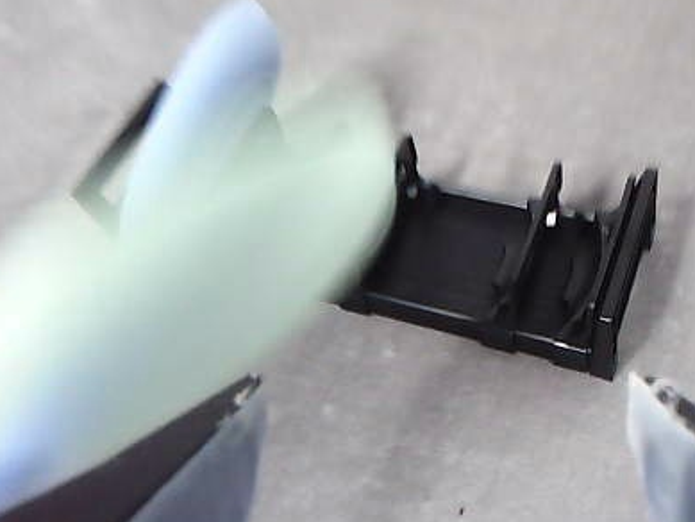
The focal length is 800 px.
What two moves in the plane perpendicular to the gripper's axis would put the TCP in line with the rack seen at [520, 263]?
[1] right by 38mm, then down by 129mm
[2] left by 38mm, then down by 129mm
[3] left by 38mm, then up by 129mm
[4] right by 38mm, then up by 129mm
1
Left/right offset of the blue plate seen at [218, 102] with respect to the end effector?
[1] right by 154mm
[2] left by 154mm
2
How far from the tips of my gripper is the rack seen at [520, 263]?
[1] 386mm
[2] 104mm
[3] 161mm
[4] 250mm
1
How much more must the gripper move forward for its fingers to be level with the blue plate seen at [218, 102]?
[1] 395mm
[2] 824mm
1
